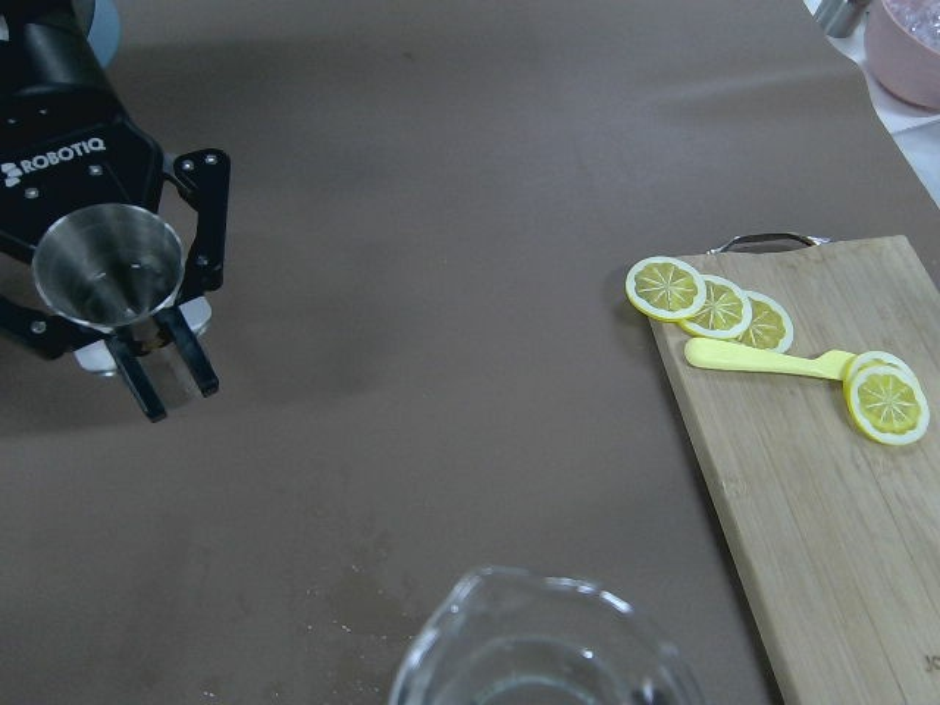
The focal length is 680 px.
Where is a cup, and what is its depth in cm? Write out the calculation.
Location: (109, 260)
Endpoints: (88, 206), (128, 324)
Size in the image = √((128 - 88)² + (324 - 206)²) = 125 px
True size ≈ 4.6 cm
Depth = focal length × true size / size in the image = 680 × 4.6 / 125 = 25.0 cm
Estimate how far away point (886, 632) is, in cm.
40.1
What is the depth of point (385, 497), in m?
0.43
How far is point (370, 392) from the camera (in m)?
0.46
